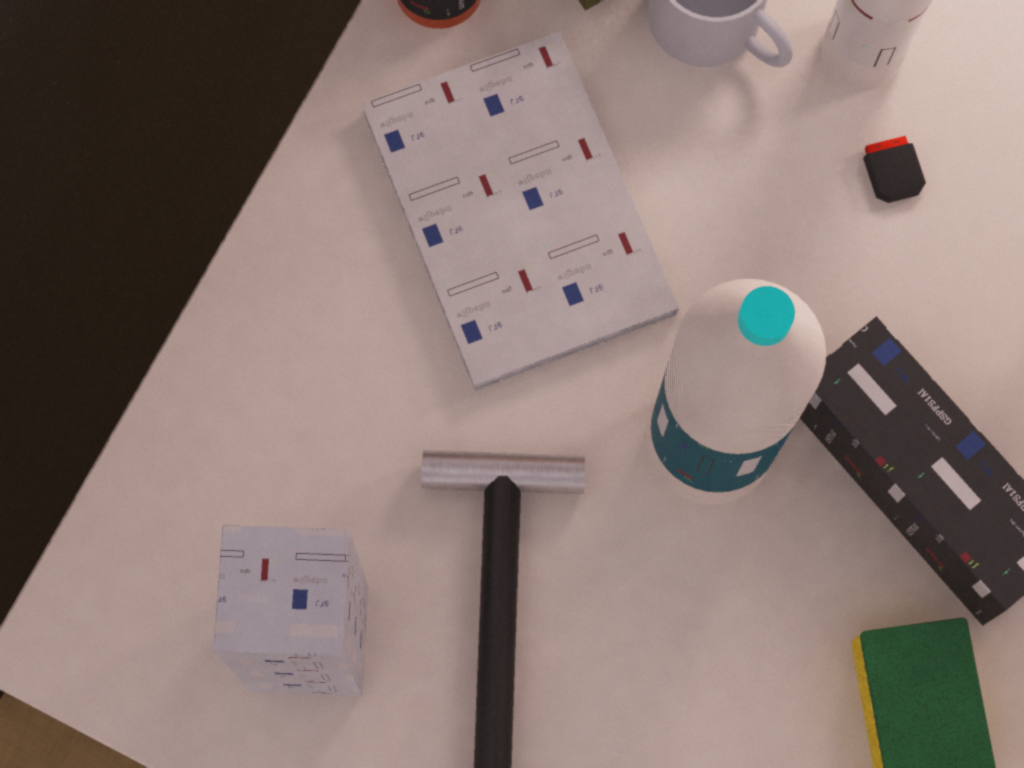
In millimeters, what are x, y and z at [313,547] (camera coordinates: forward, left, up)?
(1235, 115, -95)

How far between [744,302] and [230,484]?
1.461 feet

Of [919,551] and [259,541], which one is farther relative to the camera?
[919,551]

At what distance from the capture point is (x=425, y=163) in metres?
1.50

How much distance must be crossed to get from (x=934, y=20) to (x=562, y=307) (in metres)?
0.35

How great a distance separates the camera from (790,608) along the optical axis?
4.712 feet

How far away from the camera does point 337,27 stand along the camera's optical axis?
2.09 meters

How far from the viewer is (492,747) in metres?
1.39

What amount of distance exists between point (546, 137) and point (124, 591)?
1.413ft

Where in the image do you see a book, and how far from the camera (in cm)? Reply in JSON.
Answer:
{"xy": [519, 210], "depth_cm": 148.9}

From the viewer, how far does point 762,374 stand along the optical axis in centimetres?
119.9

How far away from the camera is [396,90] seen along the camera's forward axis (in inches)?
59.50

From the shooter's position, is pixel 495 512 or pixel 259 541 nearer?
pixel 259 541

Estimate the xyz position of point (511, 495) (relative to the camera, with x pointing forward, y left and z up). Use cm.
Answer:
(143.0, 0.0, -7.5)

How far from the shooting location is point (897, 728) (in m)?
1.38

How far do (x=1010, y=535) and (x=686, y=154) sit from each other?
35.7cm

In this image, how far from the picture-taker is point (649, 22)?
1.54 meters

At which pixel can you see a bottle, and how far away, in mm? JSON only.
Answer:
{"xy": [733, 389], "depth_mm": 1211}

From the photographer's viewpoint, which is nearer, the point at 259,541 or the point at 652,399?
the point at 259,541
